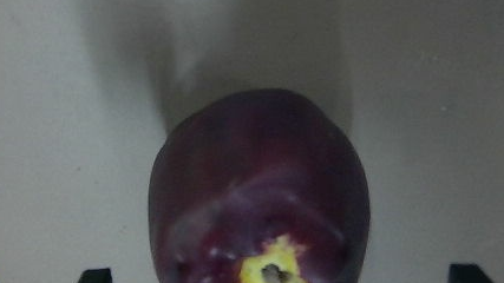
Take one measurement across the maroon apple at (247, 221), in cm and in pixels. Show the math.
Physical size ≈ 6.4 cm
Edge pixels: (151, 249), (366, 187)
Apparent size = √((366 − 151)² + (249 − 187)²) = 224 px
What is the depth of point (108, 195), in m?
0.201
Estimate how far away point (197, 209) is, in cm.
13.7
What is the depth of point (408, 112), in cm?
19.1
